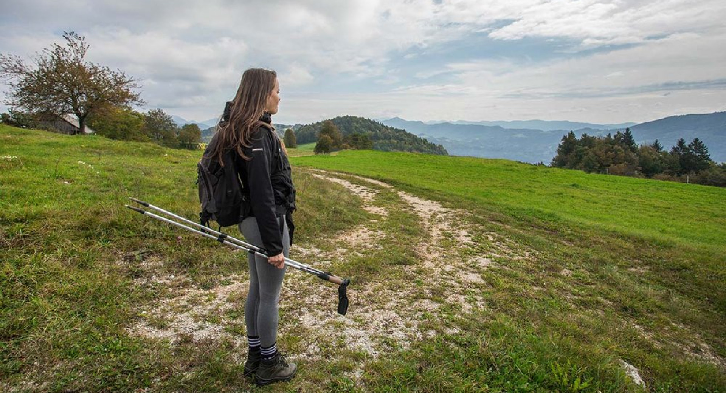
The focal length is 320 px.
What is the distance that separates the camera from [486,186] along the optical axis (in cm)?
2339

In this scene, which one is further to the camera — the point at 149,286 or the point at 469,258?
the point at 469,258

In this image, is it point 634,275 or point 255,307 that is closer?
point 255,307

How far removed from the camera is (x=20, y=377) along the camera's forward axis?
2.91 meters

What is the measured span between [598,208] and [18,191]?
2281cm

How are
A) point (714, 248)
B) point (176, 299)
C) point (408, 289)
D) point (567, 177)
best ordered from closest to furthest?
1. point (176, 299)
2. point (408, 289)
3. point (714, 248)
4. point (567, 177)

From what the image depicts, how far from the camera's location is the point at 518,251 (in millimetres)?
9117

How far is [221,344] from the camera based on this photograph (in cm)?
377

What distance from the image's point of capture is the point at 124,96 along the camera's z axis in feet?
95.0

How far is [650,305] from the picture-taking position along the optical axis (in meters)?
6.37

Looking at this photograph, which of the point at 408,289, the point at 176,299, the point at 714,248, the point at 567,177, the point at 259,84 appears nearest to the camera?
the point at 259,84

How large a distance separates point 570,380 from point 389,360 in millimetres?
2001

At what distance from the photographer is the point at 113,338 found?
357 cm

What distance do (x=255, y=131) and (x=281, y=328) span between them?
9.45 ft

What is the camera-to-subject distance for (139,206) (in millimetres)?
7379

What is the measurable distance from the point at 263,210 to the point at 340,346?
2.30m

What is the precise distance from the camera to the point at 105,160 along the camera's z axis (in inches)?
489

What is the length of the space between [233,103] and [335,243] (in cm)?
579

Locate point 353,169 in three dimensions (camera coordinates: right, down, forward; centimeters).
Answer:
(-95, -270, 3114)

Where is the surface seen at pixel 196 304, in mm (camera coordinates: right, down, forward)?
(-2443, 1587, 4645)

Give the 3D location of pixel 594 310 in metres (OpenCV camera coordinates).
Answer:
(4.38, 2.16, 5.98)

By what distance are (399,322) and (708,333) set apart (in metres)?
5.76

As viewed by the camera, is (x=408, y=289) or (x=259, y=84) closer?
(x=259, y=84)
